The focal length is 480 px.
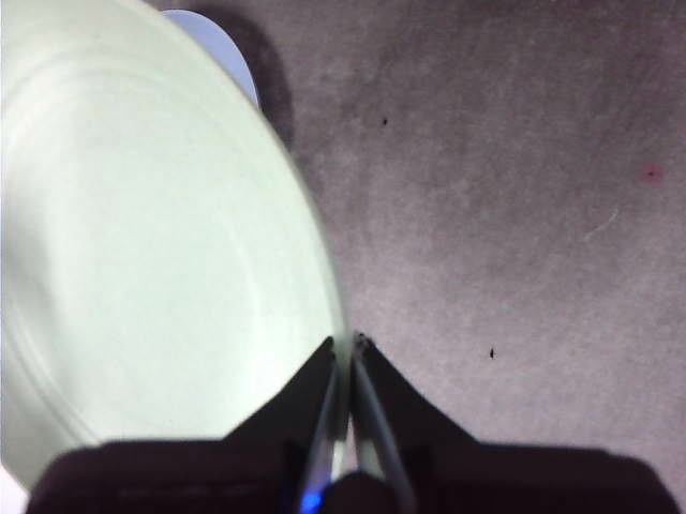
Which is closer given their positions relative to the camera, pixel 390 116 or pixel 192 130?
pixel 192 130

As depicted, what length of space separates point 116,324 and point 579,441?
10.06 inches

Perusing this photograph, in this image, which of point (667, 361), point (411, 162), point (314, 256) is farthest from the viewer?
point (411, 162)

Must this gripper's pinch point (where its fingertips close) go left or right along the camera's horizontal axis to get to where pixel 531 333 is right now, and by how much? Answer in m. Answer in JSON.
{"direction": "right", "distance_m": 0.107}

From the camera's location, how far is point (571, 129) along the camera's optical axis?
275 mm

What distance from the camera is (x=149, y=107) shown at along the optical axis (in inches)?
5.88

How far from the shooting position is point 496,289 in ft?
0.979

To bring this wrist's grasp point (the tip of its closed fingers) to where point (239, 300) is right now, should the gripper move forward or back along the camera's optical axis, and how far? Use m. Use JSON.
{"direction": "forward", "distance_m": 0.037}

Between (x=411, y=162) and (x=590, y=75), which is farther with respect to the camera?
(x=411, y=162)

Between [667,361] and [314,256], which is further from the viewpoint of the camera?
[667,361]

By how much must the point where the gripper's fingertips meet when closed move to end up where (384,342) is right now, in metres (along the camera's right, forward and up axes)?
(0.022, 0.211, -0.031)

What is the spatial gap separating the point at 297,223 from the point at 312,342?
3.8 centimetres

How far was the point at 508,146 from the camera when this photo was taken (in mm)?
291

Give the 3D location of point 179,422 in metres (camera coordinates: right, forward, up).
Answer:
(-0.063, 0.178, -0.062)

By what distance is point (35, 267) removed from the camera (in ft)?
0.621

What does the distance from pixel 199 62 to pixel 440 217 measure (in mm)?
207

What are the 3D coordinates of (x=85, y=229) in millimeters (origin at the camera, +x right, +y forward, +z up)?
(-96, 176, 9)

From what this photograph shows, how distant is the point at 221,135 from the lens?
0.470 ft

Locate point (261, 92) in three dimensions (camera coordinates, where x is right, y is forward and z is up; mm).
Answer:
(-69, 371, 125)

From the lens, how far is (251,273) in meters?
0.156

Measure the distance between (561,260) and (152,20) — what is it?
0.240 meters

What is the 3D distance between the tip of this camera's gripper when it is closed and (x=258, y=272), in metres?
0.050

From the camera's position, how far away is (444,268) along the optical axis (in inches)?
12.31

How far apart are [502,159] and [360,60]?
0.120 m

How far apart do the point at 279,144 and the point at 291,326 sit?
5.7 centimetres

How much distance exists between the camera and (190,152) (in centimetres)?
15.0

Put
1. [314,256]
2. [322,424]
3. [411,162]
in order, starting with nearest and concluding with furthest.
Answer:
1. [322,424]
2. [314,256]
3. [411,162]
